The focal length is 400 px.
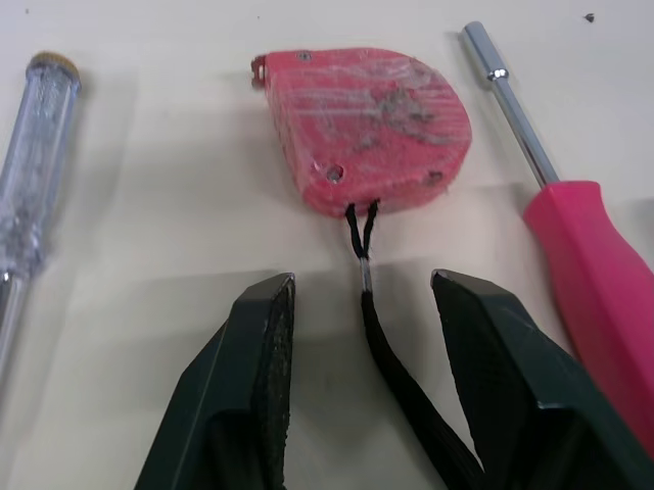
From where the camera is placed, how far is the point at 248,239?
0.368 feet

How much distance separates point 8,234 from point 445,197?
0.119m

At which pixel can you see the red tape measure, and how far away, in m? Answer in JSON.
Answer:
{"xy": [368, 128], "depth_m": 0.116}

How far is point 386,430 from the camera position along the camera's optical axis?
0.302 feet

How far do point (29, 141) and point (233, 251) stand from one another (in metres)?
0.064

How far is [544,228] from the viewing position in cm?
11.8

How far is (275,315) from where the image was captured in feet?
0.262

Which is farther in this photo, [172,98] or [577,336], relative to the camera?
[172,98]

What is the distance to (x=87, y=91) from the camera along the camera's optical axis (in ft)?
0.422

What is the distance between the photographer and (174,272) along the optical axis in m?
0.106

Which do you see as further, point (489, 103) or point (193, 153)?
point (489, 103)

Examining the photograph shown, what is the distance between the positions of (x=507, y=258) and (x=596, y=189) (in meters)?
0.032

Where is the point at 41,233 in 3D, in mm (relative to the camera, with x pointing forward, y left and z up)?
(101, 74, 4)

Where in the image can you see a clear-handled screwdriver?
[36, 152]

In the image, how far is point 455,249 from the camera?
120 millimetres

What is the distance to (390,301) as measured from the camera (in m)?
0.108

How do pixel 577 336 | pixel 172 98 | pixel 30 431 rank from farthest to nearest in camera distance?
pixel 172 98 → pixel 577 336 → pixel 30 431

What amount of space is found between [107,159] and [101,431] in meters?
0.075

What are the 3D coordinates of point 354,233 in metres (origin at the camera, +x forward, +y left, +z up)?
(0.114, -0.006, 0.004)
